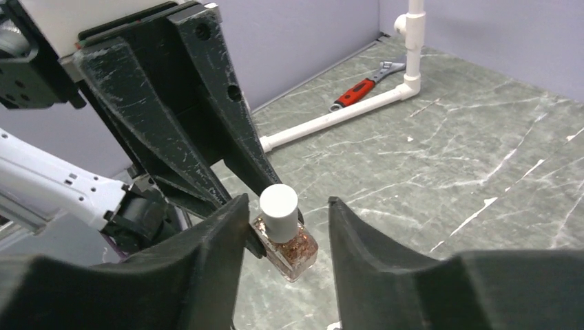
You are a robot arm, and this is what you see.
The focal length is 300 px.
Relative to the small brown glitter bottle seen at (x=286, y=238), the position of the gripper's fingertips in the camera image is higher.
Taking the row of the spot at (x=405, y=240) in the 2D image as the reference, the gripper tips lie above it.
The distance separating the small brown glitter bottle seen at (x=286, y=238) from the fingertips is 0.019m.
